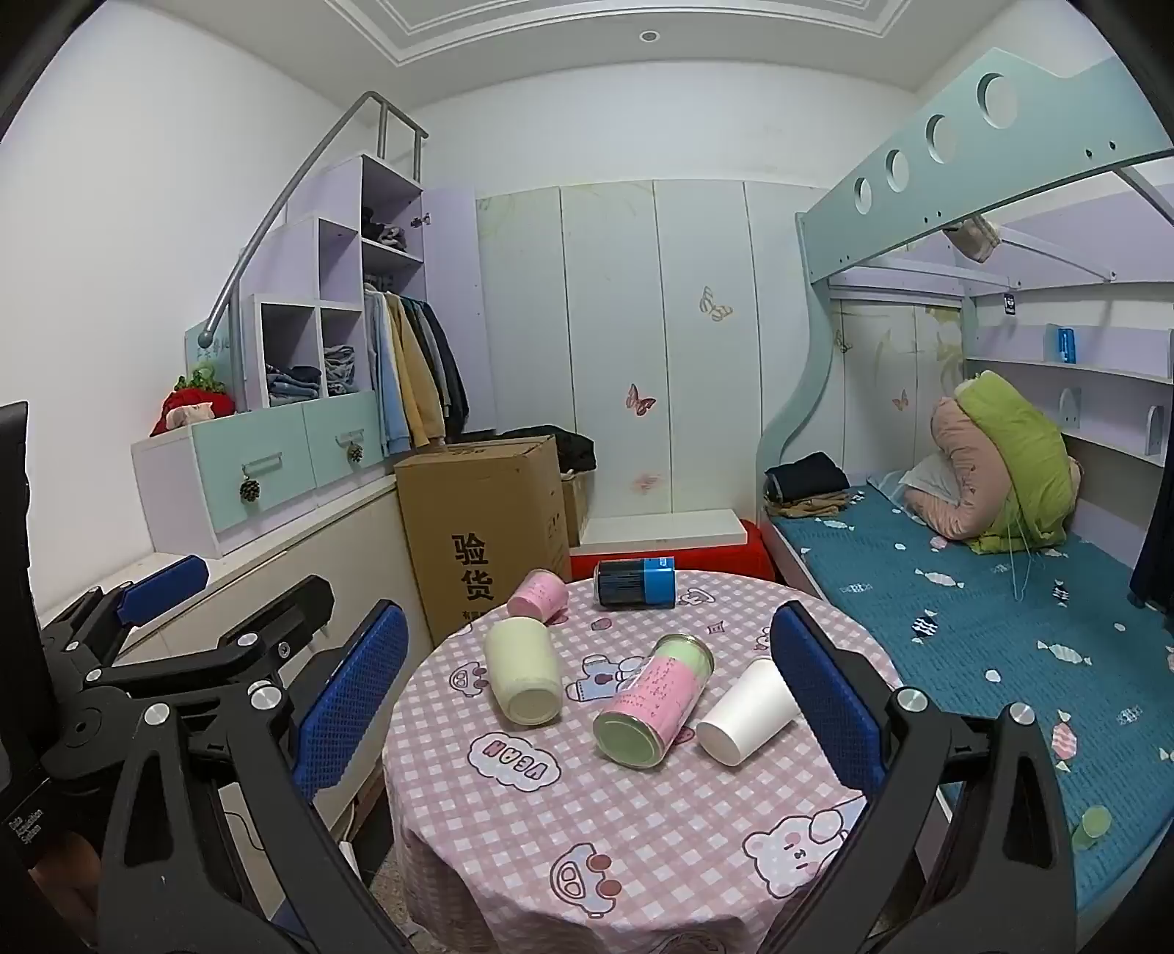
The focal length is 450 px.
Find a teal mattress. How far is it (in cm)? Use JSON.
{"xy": [919, 597], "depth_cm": 91.5}
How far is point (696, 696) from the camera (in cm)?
37.6
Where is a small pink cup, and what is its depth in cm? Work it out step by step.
Pixel: (540, 597)
Edge pixels: (520, 585), (558, 613)
Apparent span = sqrt((558 - 520)^2 + (613 - 585)^2) = 47 px
Real span ≈ 6.3 cm
Distance = focal length * real span / apparent span = 450 * 6.3 / 47 = 60.3 cm
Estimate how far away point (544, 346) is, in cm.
183.1
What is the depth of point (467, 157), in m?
1.657
